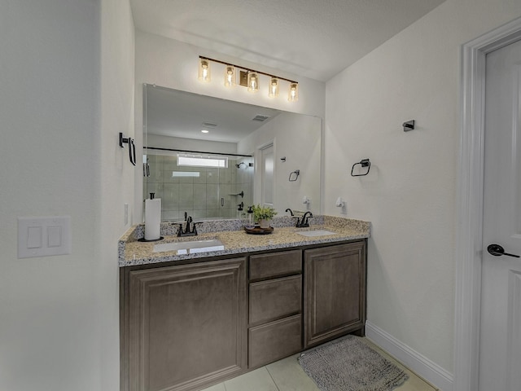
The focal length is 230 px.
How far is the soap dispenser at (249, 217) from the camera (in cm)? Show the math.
Edges: (249, 206), (249, 228)
True size ≈ 22.0 cm
Size in pixels = 228 - 206 = 22 px
Distance from the camera = focal length · true size / size in pixels = 230 · 22.0 / 22 = 230.0 cm
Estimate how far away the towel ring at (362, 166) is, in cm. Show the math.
Edges: (351, 167), (370, 167)
True size ≈ 17.0 cm
Size in pixels = 370 - 351 = 19 px
Distance from the camera = focal length · true size / size in pixels = 230 · 17.0 / 19 = 205.8 cm
